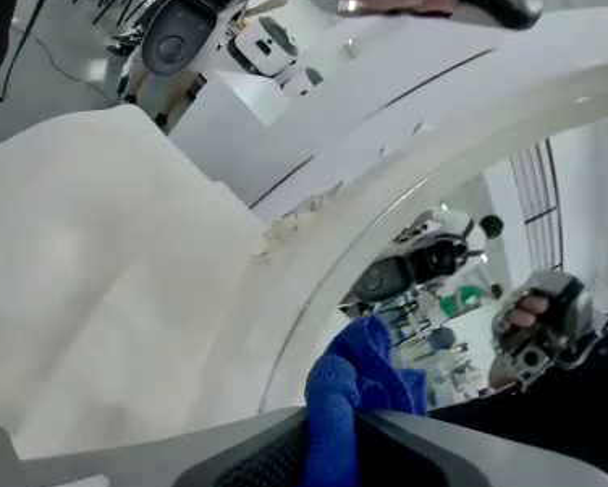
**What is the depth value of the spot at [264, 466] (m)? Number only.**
0.056

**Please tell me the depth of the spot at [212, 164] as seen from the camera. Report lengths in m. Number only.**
1.255

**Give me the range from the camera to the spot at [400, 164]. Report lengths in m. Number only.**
0.245

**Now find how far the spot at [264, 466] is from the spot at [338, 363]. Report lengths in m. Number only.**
0.054

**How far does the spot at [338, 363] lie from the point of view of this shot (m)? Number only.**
0.100

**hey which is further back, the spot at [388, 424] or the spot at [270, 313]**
spot at [270, 313]

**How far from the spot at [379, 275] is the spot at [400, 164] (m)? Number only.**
1.553

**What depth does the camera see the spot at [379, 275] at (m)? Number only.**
1.700

